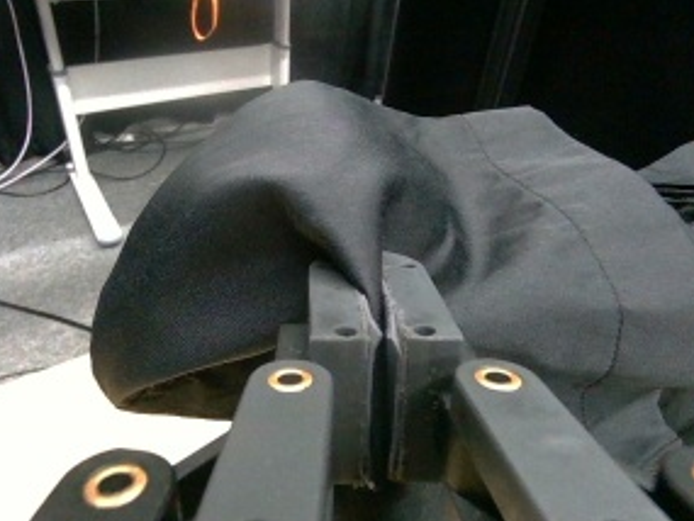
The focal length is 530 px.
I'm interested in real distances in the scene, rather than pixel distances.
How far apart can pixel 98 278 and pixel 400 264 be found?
1433 millimetres

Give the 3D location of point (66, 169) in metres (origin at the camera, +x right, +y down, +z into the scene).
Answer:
(-0.967, -0.316, 1.750)

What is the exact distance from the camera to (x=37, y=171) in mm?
1740

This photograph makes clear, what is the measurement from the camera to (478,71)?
154.6 centimetres

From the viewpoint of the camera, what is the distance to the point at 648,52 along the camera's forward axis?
1231mm

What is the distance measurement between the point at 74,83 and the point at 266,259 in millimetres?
1749

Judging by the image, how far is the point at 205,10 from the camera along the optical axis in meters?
1.781

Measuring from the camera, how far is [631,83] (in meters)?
1.284

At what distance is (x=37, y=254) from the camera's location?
4.654ft

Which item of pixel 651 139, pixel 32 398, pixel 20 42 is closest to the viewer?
pixel 32 398

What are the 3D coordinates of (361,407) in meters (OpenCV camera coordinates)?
(0.002, 0.022, 0.081)

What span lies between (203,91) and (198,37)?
0.640ft

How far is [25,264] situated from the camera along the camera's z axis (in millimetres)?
1384

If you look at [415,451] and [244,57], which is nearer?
[415,451]

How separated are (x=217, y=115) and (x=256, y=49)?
16.39 inches

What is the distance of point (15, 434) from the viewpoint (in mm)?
372

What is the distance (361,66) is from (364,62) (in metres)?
0.022

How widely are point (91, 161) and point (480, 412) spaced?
2018 millimetres

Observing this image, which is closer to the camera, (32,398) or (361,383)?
(361,383)

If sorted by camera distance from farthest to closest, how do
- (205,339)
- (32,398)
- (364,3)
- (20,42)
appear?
(364,3) > (20,42) > (32,398) > (205,339)

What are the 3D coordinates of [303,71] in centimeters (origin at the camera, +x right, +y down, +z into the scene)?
(-18.2, -76.8, 214.5)

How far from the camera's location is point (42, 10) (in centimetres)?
135.2

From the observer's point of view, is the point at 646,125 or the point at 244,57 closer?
the point at 646,125
